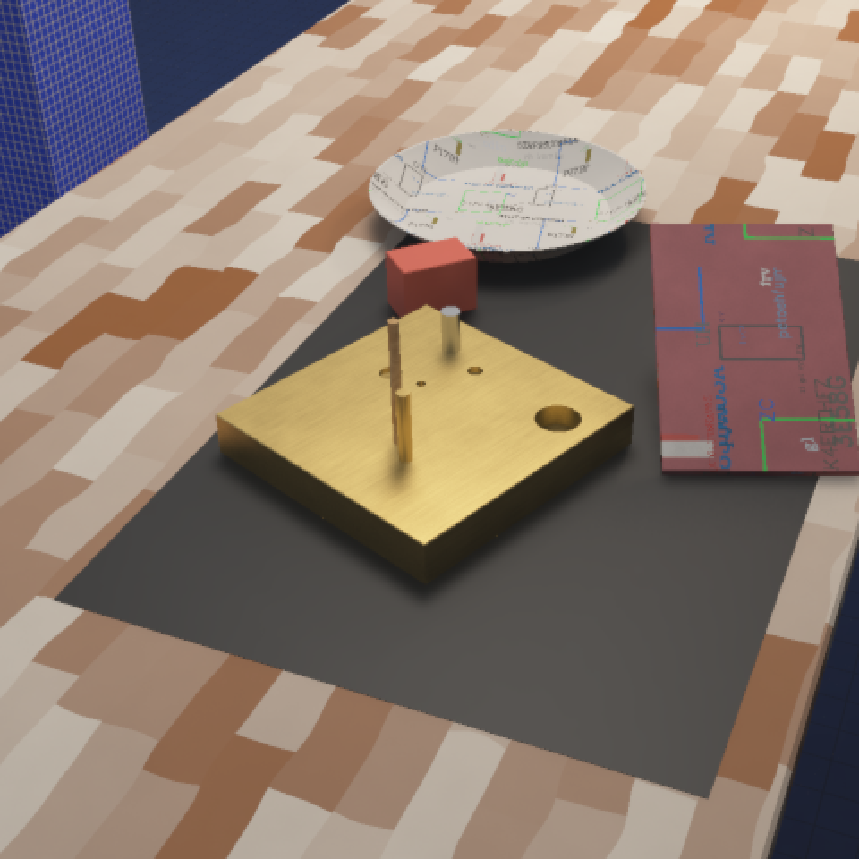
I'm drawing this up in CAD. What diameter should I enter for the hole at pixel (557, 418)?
~0.023 meters
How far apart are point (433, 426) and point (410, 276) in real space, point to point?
~0.136 meters
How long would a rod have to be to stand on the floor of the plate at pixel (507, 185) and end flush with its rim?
~0.017 meters
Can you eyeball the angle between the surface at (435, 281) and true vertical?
~0 degrees
